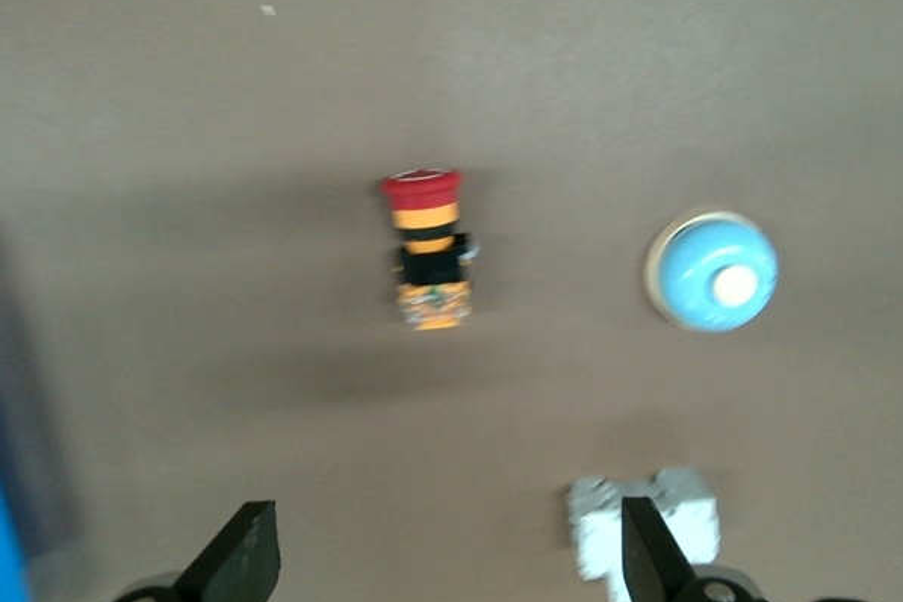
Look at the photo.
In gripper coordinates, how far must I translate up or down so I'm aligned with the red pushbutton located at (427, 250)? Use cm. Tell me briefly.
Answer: Move the gripper 6.7 centimetres up.
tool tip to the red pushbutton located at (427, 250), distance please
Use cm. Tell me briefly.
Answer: It measures 15.0 centimetres.
